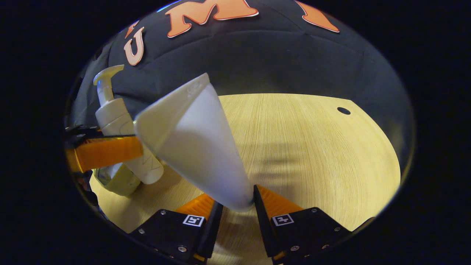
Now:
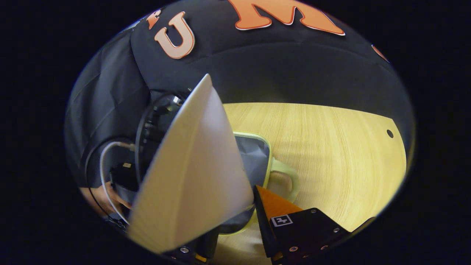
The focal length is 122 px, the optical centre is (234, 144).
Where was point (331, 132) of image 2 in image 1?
[242, 111]
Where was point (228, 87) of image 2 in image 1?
[166, 87]
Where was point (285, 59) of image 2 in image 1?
[204, 54]
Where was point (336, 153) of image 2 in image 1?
[237, 128]
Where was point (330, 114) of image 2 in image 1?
[251, 97]
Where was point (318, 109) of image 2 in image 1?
[240, 96]
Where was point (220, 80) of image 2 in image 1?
[160, 81]
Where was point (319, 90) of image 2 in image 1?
[242, 77]
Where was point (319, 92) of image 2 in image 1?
[242, 79]
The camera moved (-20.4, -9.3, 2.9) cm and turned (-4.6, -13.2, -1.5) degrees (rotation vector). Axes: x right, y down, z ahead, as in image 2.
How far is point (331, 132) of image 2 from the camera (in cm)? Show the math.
Same point in image 1: (242, 111)
Lens distortion: too large to triangulate
Estimated depth: about 29.2 cm
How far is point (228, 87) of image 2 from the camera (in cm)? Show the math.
Same point in image 1: (166, 87)
Lens distortion: too large to triangulate
Estimated depth: about 52.9 cm
